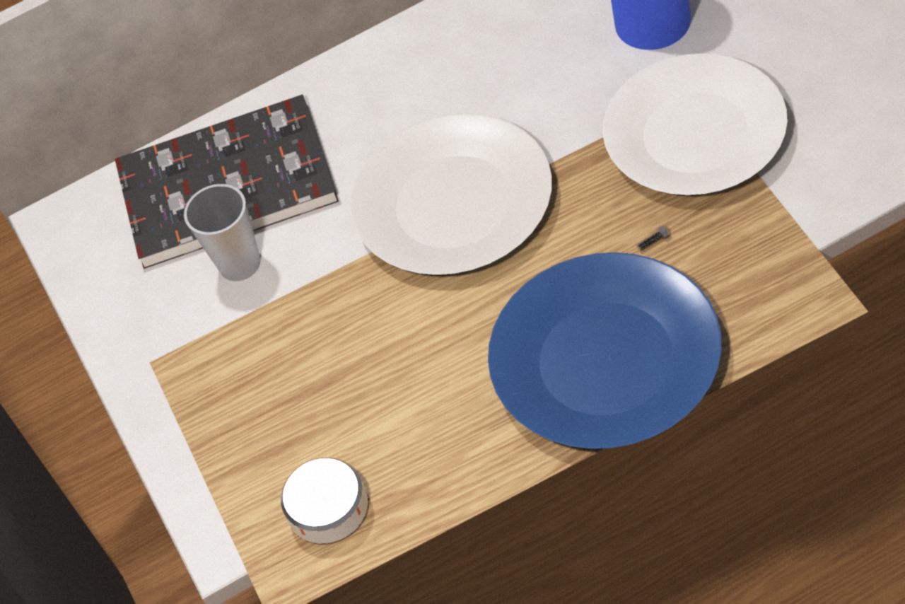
**Please report the distance between the lens and the plate near <604, 350>. (in cm)**
Around 196 centimetres.

**Between the book near <232, 155> and the point at <582, 524>, which is at greater depth?**
The point at <582, 524>.

**From the camera, how far is the cup near <224, 230> in cm?**
Around 202 centimetres.

**Tell me the depth offset from the point at <227, 570> to the point at <655, 602>. (in cm)**
Around 80 centimetres.

**Need depth of the point at <557, 344> from the camera. (in cm)**
Around 197 centimetres.

**Depth estimate for the point at <49, 23>, please. (in cm)**
Around 222 centimetres.

